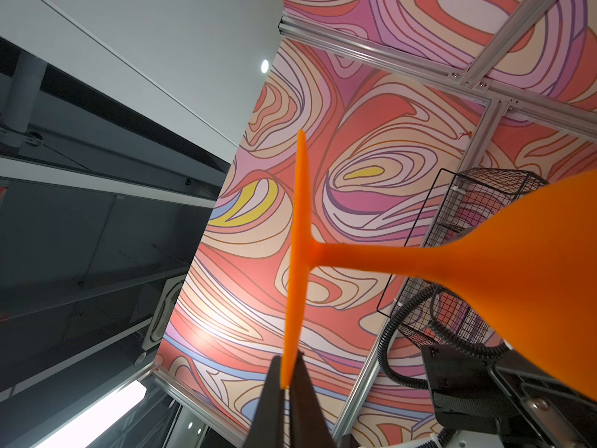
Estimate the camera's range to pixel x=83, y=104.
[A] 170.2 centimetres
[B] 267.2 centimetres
A
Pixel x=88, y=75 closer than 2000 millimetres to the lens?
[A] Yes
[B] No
A
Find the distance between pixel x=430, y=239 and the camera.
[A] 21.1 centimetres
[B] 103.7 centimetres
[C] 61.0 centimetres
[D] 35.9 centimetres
C
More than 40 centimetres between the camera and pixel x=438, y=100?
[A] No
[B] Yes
B
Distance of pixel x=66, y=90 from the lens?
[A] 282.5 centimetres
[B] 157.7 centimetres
B
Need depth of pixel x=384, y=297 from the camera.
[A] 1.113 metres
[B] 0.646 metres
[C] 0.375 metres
B
